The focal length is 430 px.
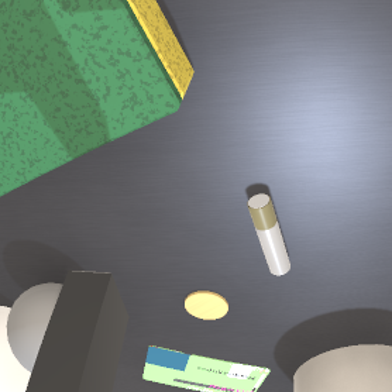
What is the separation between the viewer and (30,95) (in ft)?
0.451

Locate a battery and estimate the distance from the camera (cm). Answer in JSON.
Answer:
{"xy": [268, 233], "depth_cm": 18.7}

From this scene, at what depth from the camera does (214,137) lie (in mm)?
173

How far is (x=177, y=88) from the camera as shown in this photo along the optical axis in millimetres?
136

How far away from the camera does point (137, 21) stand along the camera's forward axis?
0.397ft

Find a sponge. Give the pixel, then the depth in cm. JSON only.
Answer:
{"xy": [51, 64], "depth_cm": 12.9}

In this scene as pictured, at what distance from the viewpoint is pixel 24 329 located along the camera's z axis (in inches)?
8.19

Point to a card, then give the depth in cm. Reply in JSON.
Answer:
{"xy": [203, 373], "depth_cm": 29.3}

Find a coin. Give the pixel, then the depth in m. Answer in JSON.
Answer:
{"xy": [206, 305], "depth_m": 0.239}

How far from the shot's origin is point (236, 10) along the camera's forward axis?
14.0cm

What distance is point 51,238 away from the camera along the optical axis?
226 mm

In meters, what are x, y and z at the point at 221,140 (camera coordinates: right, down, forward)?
(0.011, -0.023, 0.173)

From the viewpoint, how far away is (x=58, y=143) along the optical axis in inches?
5.83
